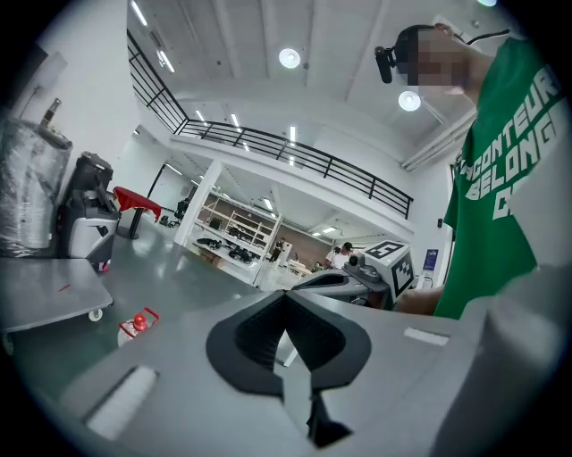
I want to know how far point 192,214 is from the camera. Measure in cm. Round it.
282 cm

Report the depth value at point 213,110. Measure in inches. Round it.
196 in

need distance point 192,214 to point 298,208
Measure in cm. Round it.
341 cm

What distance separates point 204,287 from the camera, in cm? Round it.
178 cm

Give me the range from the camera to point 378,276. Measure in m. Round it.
0.17 m

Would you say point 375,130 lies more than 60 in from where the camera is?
yep

